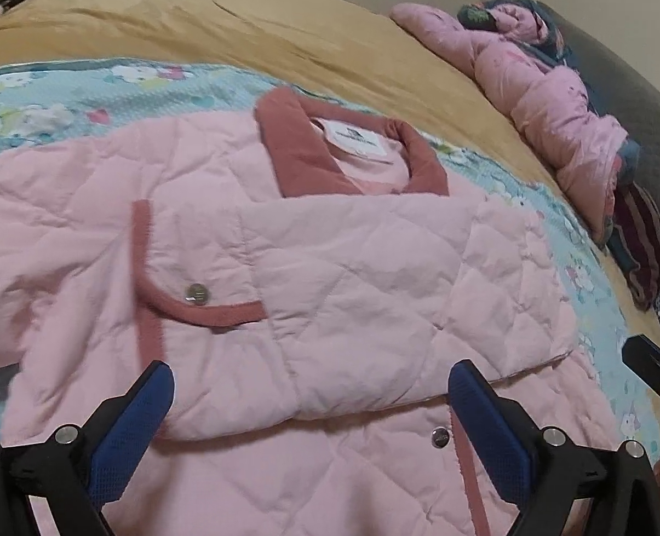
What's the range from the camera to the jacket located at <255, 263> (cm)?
About 20.4 cm.
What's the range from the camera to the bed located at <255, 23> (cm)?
About 58.5 cm.
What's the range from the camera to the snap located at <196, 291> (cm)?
About 18.1 cm.
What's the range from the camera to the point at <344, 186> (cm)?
About 29.5 cm.
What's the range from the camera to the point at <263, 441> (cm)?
About 16.1 cm.
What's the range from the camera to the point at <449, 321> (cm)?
About 22.2 cm.
